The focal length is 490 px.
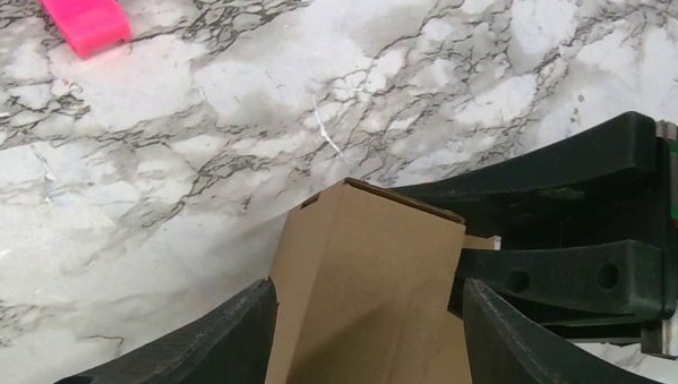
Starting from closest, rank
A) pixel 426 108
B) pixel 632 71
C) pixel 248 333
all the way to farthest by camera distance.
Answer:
pixel 248 333
pixel 426 108
pixel 632 71

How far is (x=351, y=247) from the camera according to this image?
0.168m

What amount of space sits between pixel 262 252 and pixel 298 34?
0.117m

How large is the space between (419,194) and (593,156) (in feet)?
0.229

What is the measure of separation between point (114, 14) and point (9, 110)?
0.194 ft

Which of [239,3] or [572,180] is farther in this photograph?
[239,3]

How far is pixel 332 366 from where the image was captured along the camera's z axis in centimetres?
16.0

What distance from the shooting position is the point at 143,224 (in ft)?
0.765

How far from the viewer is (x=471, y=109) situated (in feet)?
1.010

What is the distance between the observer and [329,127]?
0.891ft

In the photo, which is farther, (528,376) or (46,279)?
(46,279)

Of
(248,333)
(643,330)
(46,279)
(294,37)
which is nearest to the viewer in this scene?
(248,333)

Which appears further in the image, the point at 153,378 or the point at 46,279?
the point at 46,279

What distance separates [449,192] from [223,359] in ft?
0.398

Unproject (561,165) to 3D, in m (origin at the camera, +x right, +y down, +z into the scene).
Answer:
(0.079, -0.009, 0.168)

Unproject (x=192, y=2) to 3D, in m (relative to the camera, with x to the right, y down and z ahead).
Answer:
(-0.070, -0.091, 0.253)

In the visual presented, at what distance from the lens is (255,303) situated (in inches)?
4.93

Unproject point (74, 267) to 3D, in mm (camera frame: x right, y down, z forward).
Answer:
(-113, 33, 222)

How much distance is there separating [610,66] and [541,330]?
1.101ft

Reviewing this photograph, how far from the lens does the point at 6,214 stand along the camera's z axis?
21.6 cm

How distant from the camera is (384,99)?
28.6 centimetres

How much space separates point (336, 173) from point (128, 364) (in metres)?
0.191

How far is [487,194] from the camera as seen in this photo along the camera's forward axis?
0.185 meters
